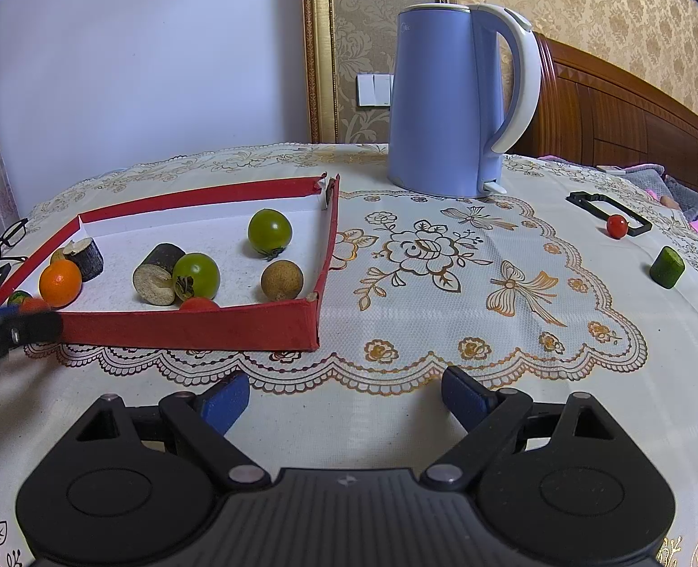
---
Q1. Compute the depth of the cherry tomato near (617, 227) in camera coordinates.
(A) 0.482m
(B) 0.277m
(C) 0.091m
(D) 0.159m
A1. B

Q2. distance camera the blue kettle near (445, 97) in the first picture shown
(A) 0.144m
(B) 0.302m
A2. B

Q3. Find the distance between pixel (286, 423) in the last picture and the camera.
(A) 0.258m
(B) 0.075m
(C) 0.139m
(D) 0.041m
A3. C

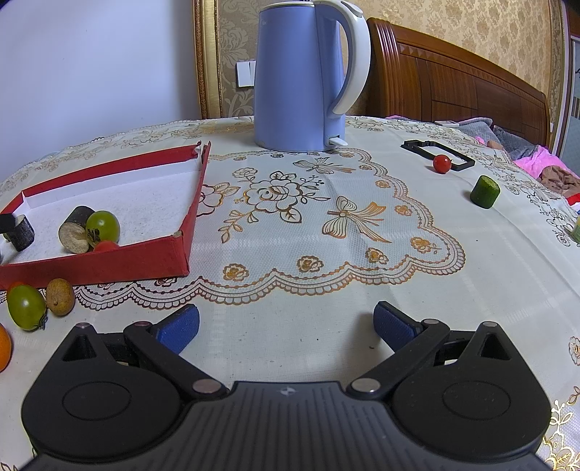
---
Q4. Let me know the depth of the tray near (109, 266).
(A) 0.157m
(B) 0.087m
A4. A

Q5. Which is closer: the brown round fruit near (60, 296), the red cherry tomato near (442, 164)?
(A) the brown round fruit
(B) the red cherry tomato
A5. A

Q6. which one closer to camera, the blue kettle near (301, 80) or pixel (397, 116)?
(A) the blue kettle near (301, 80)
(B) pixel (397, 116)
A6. A

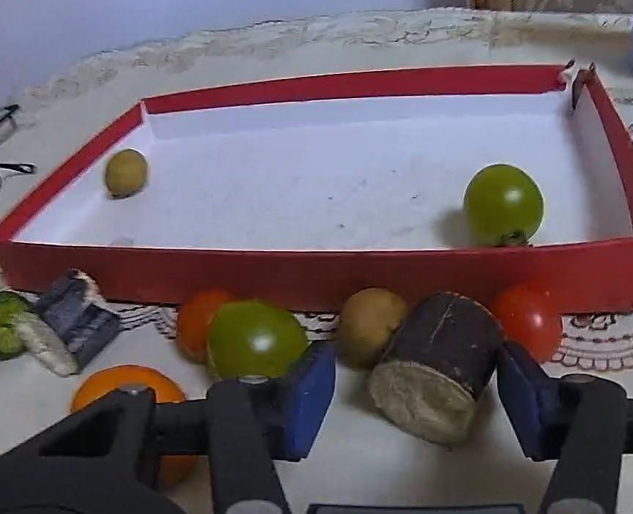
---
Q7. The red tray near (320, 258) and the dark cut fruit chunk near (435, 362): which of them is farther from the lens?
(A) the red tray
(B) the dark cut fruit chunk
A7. A

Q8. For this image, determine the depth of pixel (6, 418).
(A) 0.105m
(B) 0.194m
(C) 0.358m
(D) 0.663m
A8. B

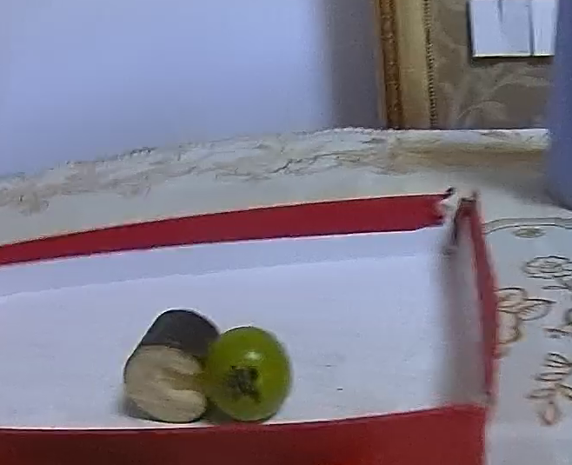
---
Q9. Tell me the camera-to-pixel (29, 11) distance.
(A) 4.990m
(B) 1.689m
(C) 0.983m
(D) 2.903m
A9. C

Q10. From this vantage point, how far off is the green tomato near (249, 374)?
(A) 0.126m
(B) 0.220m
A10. B

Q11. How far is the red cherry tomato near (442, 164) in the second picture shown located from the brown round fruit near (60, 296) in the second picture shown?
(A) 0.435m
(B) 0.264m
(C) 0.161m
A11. A

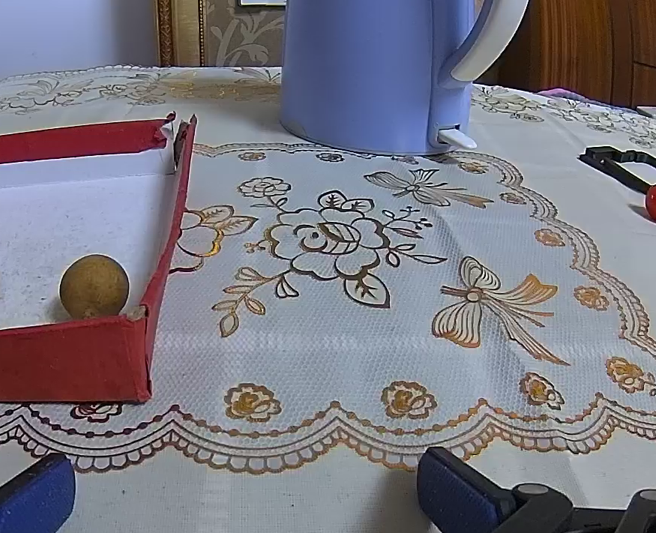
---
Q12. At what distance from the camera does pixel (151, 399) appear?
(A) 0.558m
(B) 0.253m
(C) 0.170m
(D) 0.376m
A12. C

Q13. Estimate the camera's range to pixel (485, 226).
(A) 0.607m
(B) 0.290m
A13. B

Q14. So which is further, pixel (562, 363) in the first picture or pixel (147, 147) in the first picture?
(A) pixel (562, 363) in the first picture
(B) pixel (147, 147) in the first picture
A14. B

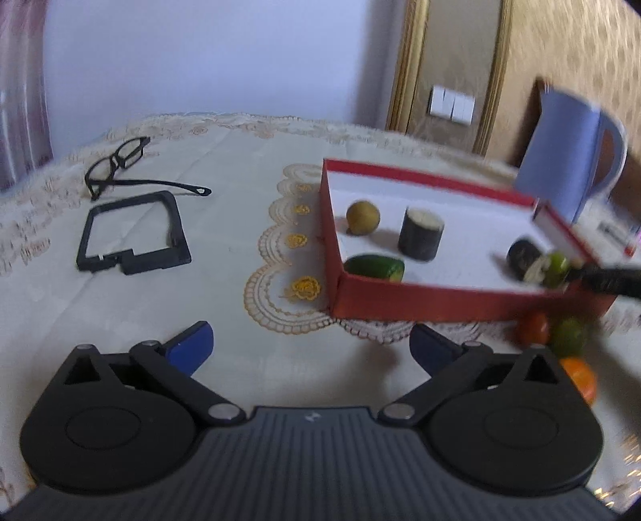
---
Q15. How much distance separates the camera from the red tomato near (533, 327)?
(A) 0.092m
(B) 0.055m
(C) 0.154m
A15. C

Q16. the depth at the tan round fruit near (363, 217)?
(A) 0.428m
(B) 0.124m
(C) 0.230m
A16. C

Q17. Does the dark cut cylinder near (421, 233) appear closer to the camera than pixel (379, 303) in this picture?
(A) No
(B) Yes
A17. A

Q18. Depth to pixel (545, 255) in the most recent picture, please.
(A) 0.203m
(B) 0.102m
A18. A

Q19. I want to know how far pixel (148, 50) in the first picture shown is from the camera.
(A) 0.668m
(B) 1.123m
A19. A

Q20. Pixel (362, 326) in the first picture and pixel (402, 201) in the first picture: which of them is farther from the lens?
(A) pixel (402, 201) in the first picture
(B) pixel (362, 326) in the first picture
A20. A

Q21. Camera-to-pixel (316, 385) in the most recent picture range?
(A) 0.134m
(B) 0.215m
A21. A

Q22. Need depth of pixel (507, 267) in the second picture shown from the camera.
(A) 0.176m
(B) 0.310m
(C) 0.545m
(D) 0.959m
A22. A

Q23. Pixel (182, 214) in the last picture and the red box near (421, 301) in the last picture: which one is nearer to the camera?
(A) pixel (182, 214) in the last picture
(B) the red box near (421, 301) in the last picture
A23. B

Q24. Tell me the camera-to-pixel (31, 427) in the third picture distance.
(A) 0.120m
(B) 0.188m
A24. B

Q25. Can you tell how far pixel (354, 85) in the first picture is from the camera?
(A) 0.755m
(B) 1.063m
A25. A

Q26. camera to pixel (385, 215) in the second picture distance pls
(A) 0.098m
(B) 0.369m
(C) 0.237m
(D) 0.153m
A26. C

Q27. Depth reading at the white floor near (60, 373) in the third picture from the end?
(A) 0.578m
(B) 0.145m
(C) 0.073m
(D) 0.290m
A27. D

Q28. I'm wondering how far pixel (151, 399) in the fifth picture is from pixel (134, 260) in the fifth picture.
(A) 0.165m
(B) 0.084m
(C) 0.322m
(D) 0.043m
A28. B

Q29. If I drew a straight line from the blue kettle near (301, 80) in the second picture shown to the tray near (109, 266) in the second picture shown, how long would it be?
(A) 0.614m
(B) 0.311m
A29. B

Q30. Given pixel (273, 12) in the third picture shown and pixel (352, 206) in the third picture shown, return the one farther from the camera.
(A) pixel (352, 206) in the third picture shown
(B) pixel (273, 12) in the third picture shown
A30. B

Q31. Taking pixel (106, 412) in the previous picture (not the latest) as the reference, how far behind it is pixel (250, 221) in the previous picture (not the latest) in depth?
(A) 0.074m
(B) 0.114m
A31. B

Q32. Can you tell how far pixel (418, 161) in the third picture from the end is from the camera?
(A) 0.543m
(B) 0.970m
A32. A

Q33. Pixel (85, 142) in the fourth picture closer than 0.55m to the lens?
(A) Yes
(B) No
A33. B

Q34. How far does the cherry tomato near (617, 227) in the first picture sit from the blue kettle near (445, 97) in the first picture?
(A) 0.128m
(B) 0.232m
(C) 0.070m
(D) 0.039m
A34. B

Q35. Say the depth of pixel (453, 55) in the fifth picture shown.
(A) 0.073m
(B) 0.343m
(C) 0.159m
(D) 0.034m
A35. B

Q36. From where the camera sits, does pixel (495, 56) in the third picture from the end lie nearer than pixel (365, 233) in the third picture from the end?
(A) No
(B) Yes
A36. A

